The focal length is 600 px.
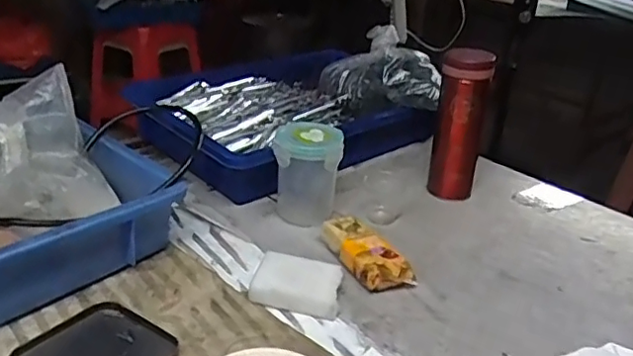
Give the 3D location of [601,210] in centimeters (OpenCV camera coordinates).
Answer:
(35.8, 4.0, 75.0)

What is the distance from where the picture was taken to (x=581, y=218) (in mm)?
737

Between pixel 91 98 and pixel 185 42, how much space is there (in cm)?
41.8

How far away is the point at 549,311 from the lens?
572 mm

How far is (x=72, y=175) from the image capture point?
594mm

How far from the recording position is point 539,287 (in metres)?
0.60

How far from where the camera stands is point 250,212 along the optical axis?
2.314 ft

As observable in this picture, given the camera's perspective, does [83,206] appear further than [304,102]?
No

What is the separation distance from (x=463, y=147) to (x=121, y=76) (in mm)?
1646

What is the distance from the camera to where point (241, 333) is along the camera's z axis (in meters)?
0.52

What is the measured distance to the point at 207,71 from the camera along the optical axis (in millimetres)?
2158

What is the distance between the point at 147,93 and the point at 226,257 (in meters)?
0.31

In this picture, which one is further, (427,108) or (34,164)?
(427,108)

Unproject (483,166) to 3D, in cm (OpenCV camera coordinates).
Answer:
(23.7, -1.6, 84.9)

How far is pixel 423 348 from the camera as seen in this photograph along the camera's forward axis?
52.3cm

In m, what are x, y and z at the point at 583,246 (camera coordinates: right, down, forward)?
(0.303, 0.078, 0.679)

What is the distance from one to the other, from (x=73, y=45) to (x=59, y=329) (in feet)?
5.63

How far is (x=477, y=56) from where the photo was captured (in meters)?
0.69

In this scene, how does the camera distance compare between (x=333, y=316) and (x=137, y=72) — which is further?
(x=137, y=72)

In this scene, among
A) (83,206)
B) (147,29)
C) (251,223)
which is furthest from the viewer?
(147,29)

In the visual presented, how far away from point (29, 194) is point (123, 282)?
4.70 inches

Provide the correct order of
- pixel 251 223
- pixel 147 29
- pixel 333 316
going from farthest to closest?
pixel 147 29, pixel 251 223, pixel 333 316

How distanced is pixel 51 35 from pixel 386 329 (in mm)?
1813
